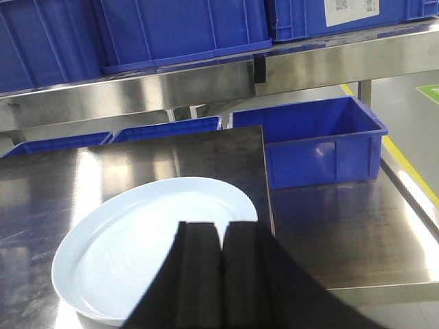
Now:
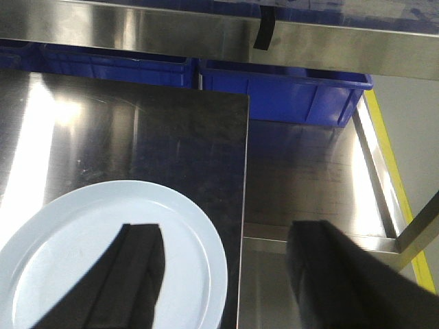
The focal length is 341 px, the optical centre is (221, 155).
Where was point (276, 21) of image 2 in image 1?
[266, 58]
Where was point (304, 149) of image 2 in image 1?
[342, 203]
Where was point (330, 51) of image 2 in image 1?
[316, 70]
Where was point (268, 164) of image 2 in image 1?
[309, 222]
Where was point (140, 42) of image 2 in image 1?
[167, 100]
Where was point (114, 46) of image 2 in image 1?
[147, 109]
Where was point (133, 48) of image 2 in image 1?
[162, 106]
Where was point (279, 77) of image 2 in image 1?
[298, 141]
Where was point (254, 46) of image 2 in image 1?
[254, 82]
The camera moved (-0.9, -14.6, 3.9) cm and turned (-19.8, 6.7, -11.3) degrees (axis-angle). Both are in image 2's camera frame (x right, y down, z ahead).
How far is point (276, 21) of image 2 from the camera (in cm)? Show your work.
In image 1: (266, 58)
Lens distortion: small
Corrected for the turn = (266, 58) rotated by (19.8, -6.7, 11.3) degrees = (264, -77)
Disparity in y = -77 - 21 = -98 px
Pixels from centre = -77 - 155 = -232 px
Depth = (focal length * move down - pixels from centre * move ahead) / disparity = (341 * (-14.6) - (-232) * 3.9) / (-98) = (-4978.6 - (-904.8)) / (-98) = -4073.8 / (-98) = 41.6 cm
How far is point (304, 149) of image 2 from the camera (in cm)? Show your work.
In image 1: (342, 203)
Lens distortion: small
Corrected for the turn = (342, 203) rotated by (19.8, -6.7, 11.3) degrees = (299, 103)
Disparity in y = 103 - 149 = -46 px
Pixels from centre = 103 - 155 = -52 px
Depth = (focal length * move down - pixels from centre * move ahead) / disparity = (341 * (-14.6) - (-52) * 3.9) / (-46) = (-4978.6 - (-202.8)) / (-46) = -4775.8 / (-46) = 103.8 cm
